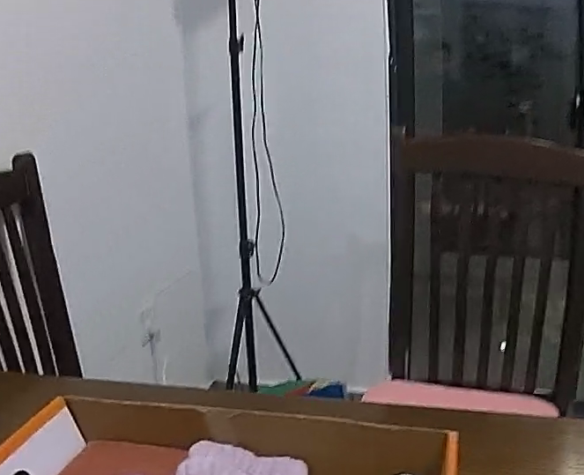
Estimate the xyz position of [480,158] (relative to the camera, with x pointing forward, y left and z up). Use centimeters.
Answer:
(115.1, -33.6, 15.2)

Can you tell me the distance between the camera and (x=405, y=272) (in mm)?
1371

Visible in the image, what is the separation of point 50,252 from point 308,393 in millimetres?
796

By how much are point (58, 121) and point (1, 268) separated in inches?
15.46

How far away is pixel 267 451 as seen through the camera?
0.485 m

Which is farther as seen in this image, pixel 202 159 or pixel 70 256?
pixel 202 159

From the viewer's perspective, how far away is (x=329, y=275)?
2.004m

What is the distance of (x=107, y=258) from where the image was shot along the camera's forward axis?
1544 millimetres

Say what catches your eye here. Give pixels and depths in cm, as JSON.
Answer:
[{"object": "light stand", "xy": [237, 100], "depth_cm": 173.6}]

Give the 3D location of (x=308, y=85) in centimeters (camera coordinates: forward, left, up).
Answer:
(187.7, -4.8, 44.4)

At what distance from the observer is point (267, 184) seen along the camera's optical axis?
6.394 feet

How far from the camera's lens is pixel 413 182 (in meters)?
1.223

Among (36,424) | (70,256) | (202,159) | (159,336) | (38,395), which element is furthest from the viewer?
(202,159)

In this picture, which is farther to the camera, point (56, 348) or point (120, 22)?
point (120, 22)

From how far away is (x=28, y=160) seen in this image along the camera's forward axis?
1.161 metres

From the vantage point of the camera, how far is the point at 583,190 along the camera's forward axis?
1074 millimetres

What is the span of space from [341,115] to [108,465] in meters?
1.534

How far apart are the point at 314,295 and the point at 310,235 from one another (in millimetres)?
190
